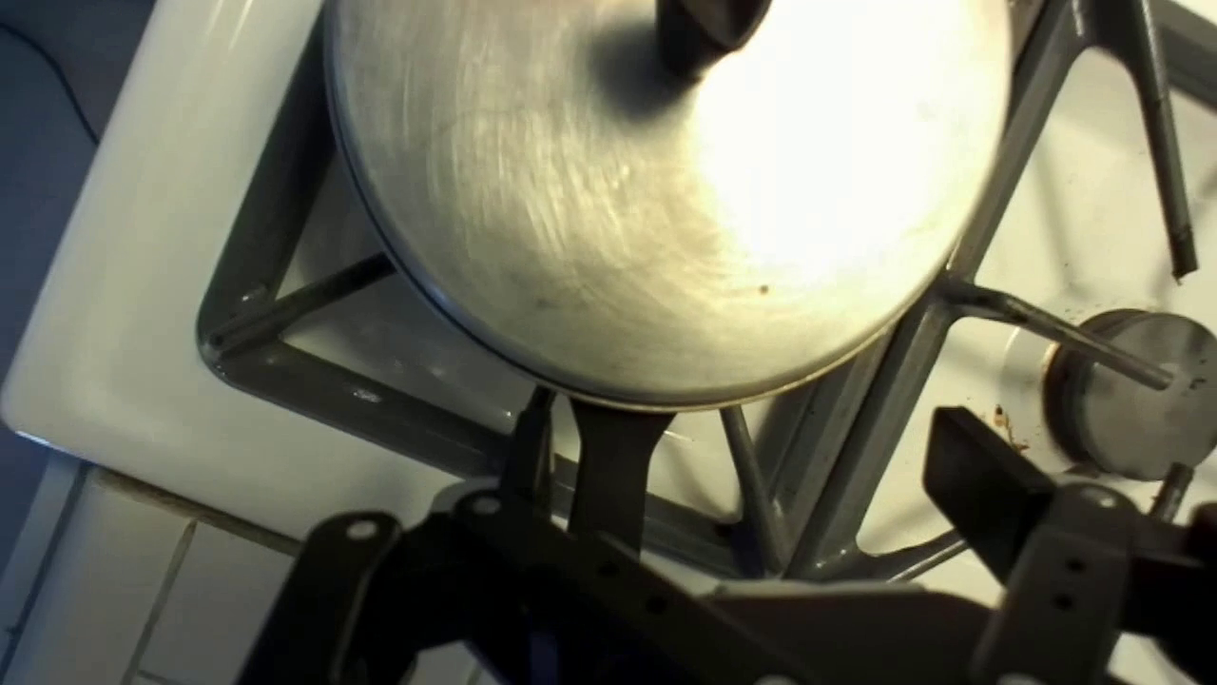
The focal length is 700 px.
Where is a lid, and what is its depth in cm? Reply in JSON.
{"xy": [673, 220], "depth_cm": 15.5}
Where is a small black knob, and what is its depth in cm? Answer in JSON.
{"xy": [707, 27], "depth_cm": 12.1}
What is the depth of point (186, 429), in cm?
24.3
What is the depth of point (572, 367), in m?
0.158
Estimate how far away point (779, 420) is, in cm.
26.8
